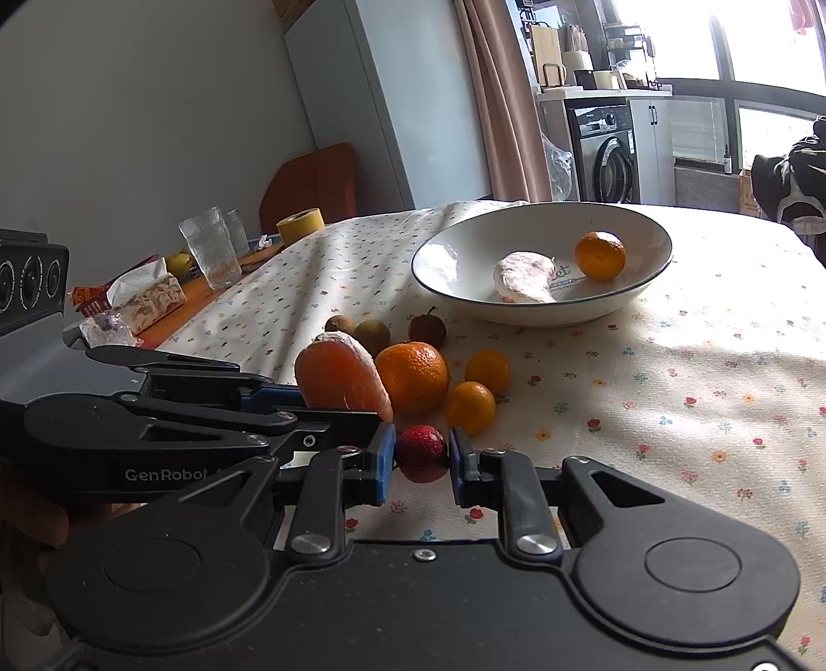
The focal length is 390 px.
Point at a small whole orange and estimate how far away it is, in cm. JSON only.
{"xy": [411, 369], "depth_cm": 19.9}
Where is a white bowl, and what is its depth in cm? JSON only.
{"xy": [454, 264], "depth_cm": 33.3}
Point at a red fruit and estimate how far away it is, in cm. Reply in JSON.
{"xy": [419, 448], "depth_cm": 12.6}
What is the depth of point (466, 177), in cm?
116.8
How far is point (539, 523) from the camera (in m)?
0.063
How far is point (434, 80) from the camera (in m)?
0.987
